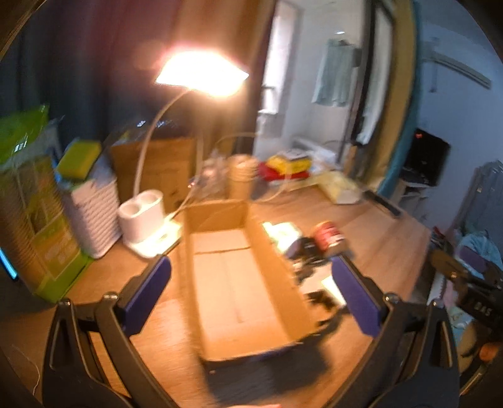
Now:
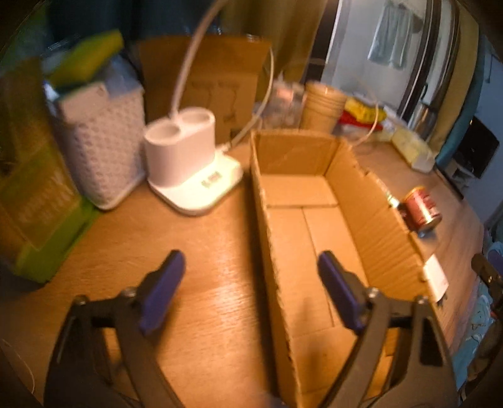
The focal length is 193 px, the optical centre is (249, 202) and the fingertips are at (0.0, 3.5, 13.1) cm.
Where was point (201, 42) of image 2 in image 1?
[147, 148]
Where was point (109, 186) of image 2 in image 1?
[98, 243]
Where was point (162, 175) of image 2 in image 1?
[130, 236]
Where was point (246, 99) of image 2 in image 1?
[183, 179]
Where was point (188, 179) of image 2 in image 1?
[147, 238]
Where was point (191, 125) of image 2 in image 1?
[146, 203]
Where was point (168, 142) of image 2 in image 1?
[133, 215]
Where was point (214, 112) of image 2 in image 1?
[162, 191]
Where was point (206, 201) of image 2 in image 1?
[159, 251]
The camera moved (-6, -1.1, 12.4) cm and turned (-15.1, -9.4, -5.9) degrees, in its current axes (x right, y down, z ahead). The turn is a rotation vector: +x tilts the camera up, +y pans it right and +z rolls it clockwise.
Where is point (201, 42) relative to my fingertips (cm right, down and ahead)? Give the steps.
Match in image 1: (147, 148)
Lens distortion: too large to triangulate
Estimated depth ≈ 15.6 cm
Right of the camera ≈ -5.5 cm
Down from the camera ≈ -18.1 cm
Offset = (right, down, depth) - fingertips = (-5.5, -18.1, 15.6) - (0.0, 3.5, 13.1) = (-5.5, -21.6, 2.5) cm
Would closing now pinch that exact spot? no
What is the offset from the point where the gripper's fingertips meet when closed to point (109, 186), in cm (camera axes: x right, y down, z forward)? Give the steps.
Match in image 1: (98, 243)
Lens distortion: too large to triangulate
Estimated depth ≈ 17.2 cm
Right of the camera ≈ -15.5 cm
Down from the camera ≈ -1.8 cm
Offset = (right, down, depth) - fingertips = (-15.5, -1.8, 17.2) - (0.0, 3.5, 13.1) = (-15.5, -5.3, 4.1) cm
Would closing now pinch that exact spot? no
